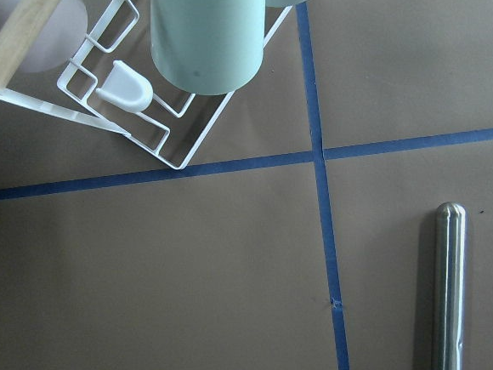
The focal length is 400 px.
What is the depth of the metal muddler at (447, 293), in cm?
31.7
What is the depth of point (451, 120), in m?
0.34
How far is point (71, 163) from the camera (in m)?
0.35
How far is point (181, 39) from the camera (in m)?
0.22
